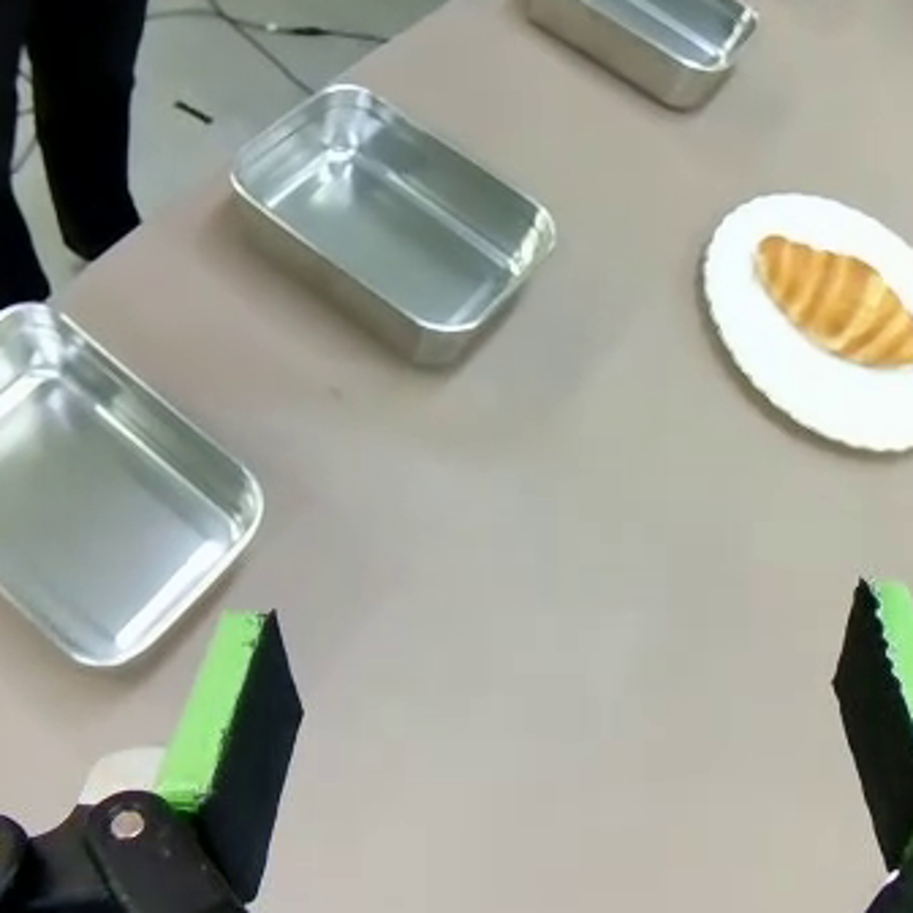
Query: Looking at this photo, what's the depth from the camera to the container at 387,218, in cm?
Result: 64.4 centimetres.
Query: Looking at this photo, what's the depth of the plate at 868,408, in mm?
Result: 657 millimetres.
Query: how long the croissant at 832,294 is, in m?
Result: 0.135 metres.
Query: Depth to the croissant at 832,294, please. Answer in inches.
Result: 26.8 inches.
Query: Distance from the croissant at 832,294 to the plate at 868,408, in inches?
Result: 3.4 inches.
